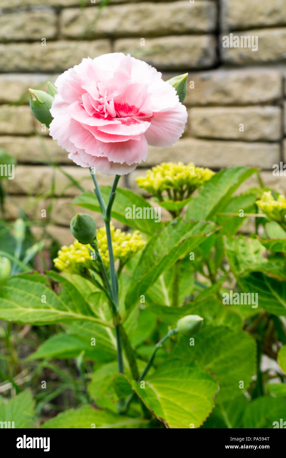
Measured along its longest side, the sandstone brick near (216, 153) is about 6.9 in.
Between the green stem near (113, 273) and the sandstone brick near (216, 153), the one closer to the camera is the green stem.
From one end to the other, the yellow flower cluster near (85, 257) is roughly 2.1 in.
The camera is separated from the pink carnation flower by 9.3 in.
